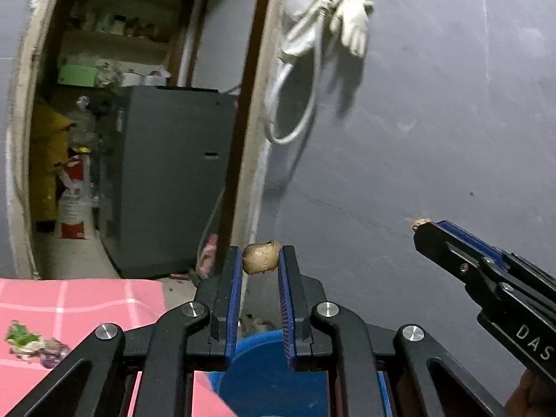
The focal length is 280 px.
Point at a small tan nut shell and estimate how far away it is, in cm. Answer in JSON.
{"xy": [259, 257], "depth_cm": 12.3}
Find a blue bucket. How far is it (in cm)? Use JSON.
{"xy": [259, 387], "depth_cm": 44.5}
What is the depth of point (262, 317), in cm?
103.1
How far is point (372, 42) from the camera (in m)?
0.688
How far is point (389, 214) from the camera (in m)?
0.662
